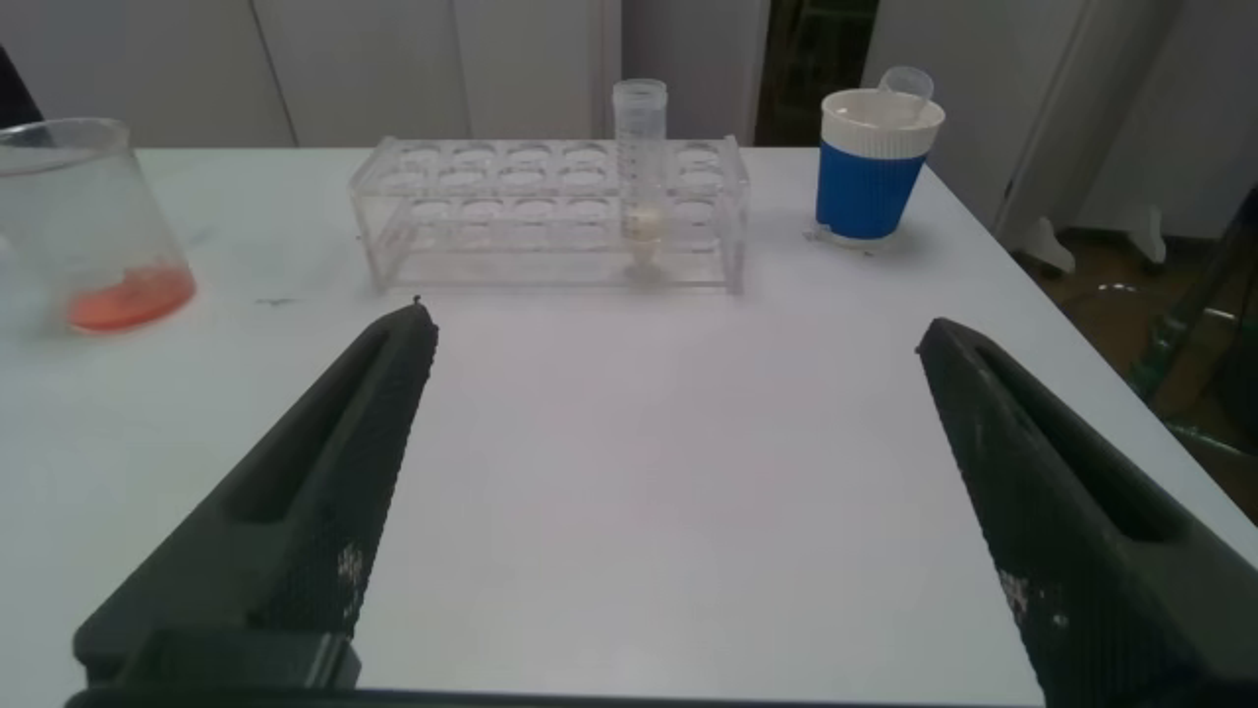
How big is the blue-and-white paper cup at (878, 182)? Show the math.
Actual size ≈ 10.1 cm
Endpoints: (875, 240), (884, 91)
Apparent size = √((884 - 875)² + (240 - 91)²) = 149 px
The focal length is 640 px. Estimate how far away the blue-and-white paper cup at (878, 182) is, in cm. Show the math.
Depth = focal length × actual size / apparent size = 640 × 10.1 / 149 = 43.4 cm
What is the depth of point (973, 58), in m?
1.378
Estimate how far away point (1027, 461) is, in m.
0.090
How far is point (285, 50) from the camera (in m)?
1.289
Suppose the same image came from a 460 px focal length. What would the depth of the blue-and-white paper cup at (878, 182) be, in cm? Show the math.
Depth = focal length × actual size / apparent size = 460 × 10.1 / 149 = 31.2 cm
